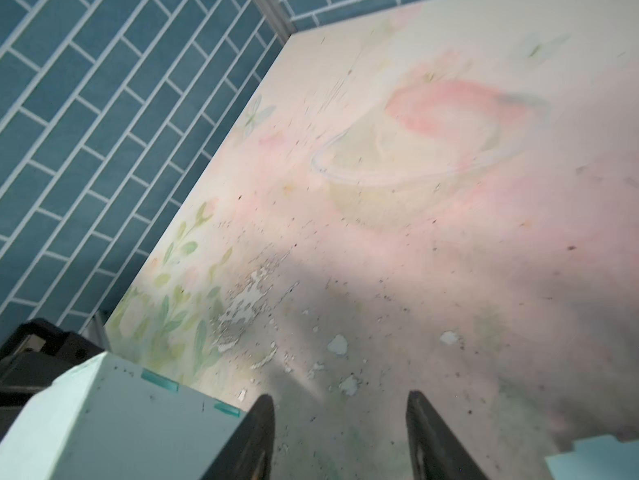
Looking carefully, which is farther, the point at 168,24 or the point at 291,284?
the point at 168,24

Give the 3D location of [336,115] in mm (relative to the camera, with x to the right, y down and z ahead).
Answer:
(28, -175, 424)

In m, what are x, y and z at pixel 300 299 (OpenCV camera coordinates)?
(-0.019, 0.064, 0.311)

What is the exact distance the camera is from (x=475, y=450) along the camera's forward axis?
17.3 centimetres

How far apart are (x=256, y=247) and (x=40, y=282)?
0.457m

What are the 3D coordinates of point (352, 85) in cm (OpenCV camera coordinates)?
(5.3, -22.3, 43.3)

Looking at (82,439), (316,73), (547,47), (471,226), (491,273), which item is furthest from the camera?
(316,73)

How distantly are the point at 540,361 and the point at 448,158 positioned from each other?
18.7cm

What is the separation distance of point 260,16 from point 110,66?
33.7 cm

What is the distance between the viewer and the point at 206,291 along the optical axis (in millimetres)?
422

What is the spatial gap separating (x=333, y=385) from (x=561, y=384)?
0.169 meters

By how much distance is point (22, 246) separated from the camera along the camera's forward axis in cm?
51.5

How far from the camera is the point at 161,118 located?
595 millimetres

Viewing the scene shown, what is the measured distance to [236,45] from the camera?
652 mm

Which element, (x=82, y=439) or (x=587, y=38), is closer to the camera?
(x=82, y=439)

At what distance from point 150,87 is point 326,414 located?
631mm

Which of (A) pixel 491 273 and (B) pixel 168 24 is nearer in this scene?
(A) pixel 491 273

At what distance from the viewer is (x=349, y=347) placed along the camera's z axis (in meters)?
0.254

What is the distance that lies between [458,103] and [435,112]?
0.081 ft

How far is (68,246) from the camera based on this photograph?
1.820 ft

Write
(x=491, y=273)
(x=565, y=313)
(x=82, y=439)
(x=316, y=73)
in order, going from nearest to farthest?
(x=82, y=439) → (x=565, y=313) → (x=491, y=273) → (x=316, y=73)

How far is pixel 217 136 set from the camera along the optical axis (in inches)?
26.64

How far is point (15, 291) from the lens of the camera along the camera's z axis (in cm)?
52.4
